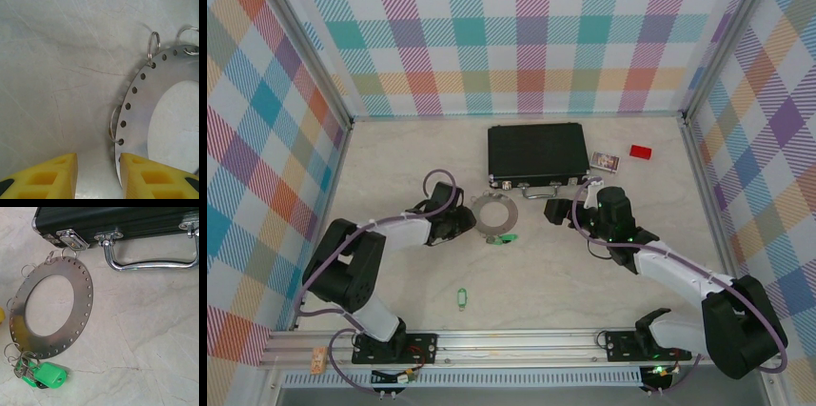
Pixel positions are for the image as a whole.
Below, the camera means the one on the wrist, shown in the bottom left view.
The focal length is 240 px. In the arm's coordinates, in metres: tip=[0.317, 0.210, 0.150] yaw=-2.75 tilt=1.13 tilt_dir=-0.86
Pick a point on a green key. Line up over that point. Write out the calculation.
Green key: at (46, 376)
Spot straight below the gripper: (179, 394)
Error right in the picture ~ -0.131 m
Error up in the picture ~ 0.026 m
Picture right, in the arm's axes = (cos(yaw), sin(yaw)) = (cos(-2.75), sin(-2.75)) = (-0.924, -0.382)
Picture up, in the arm's axes = (-sin(yaw), cos(yaw)) = (0.382, -0.924)
Move = error right * picture right + error up * picture up = -0.131 * (-0.924, -0.382) + 0.026 * (0.382, -0.924) = (0.131, 0.026) m
Goal = tip + move = (0.317, 0.210) + (0.131, 0.026) = (0.448, 0.236) m
Distance to move = sqrt(0.131**2 + 0.026**2) = 0.134 m
Lined up before moving (within 0.02 m)? 0.134 >= 0.02, so no
